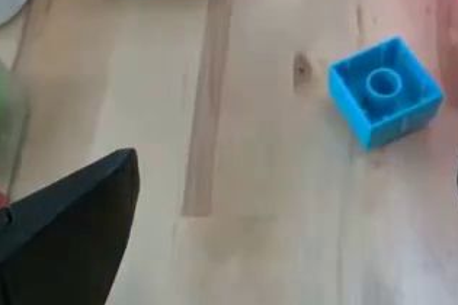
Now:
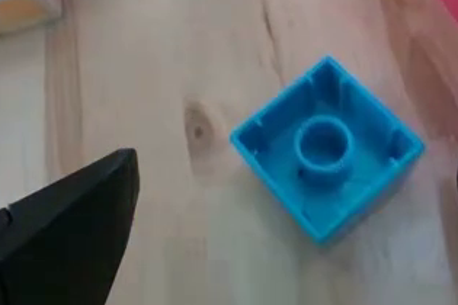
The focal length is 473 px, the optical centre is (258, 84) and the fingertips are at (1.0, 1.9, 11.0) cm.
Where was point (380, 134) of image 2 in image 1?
[417, 87]
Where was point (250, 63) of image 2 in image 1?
[343, 37]
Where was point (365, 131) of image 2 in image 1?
[409, 85]
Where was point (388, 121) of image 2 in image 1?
[425, 77]
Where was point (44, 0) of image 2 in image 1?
out of view
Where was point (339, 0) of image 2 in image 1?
[410, 13]
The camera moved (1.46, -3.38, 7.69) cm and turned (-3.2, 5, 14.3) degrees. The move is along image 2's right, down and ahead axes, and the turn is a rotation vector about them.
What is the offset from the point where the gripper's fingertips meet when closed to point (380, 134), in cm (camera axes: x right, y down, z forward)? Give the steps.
Same point in image 1: (417, 87)
Lens distortion: small
With the camera's turn undone = (417, 87) rotated by (3.2, -5, -14.3) degrees = (366, 28)
Parallax in y = 28 − 134 = -106 px
Pixels from centre = 28 − 84 = -56 px
Depth = (focal length × move down − pixels from centre × move ahead) ÷ parallax = (473 × (-3.38) − (-56) × 7.69) ÷ (-106) = (-1598.74 − (-430.64)) ÷ (-106) = -1168.1 ÷ (-106) = 11.0 cm
Right of the camera = (x − centre x) × depth ÷ focal length = (380 − 258) × 11.0 ÷ 473 = 2.8 cm
Down from the camera = (y − centre y) × depth ÷ focal length = (134 − 84) × 11.0 ÷ 473 = 1.2 cm
From the fingertips = (right, down, depth) − fingertips = (2.8, 1.2, 11.0) − (1.0, 1.9, 11.0) = (1.8, -0.7, 0.0) cm
Between the fingers? yes
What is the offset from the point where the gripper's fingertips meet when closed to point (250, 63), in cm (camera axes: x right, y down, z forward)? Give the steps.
Same point in image 1: (343, 37)
Lens distortion: small
With the camera's turn undone = (343, 37) rotated by (3.2, -5, -14.3) degrees = (284, -3)
Parallax in y = -3 − 63 = -66 px
Pixels from centre = -3 − 84 = -87 px
Depth = (focal length × move down − pixels from centre × move ahead) ÷ parallax = (473 × (-3.38) − (-87) × 7.69) ÷ (-66) = (-1598.74 − (-669.03)) ÷ (-66) = -929.71 ÷ (-66) = 14.1 cm
Right of the camera = (x − centre x) × depth ÷ focal length = (250 − 258) × 14.1 ÷ 473 = -0.2 cm
Down from the camera = (y − centre y) × depth ÷ focal length = (63 − 84) × 14.1 ÷ 473 = -0.6 cm
From the fingertips = (right, down, depth) − fingertips = (-0.2, -0.6, 14.1) − (1.0, 1.9, 11.0) = (-1.2, -2.5, 3.1) cm
Between the fingers? no
